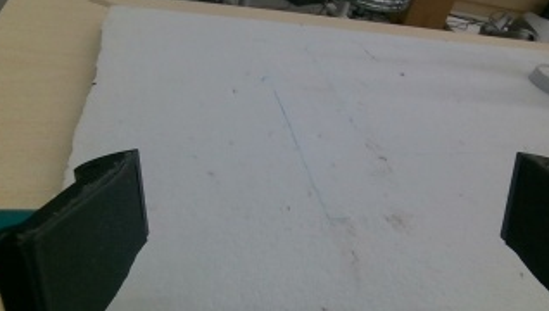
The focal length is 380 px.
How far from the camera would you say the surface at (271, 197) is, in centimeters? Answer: I'd say 22.2 cm.
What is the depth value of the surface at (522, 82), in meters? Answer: Approximately 0.468 m.
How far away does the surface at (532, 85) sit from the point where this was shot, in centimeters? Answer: Roughly 45.6 cm.
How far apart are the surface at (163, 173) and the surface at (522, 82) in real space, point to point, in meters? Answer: About 0.470 m apart.
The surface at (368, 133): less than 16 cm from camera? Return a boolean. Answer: false
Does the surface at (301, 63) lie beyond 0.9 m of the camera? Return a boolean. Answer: false
